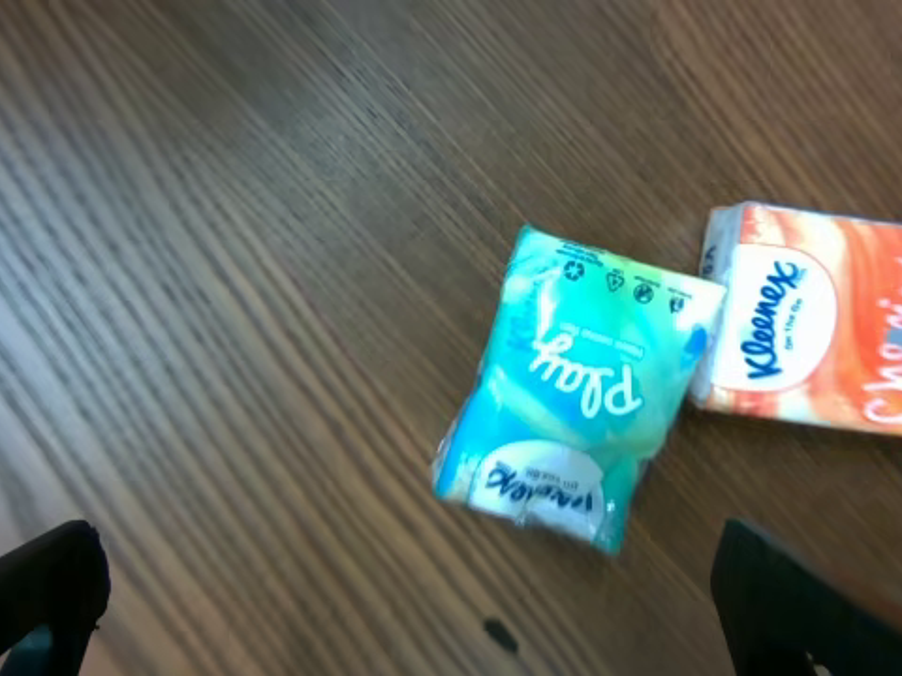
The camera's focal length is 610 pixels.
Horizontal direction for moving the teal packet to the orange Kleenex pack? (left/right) right
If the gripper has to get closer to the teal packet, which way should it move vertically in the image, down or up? up
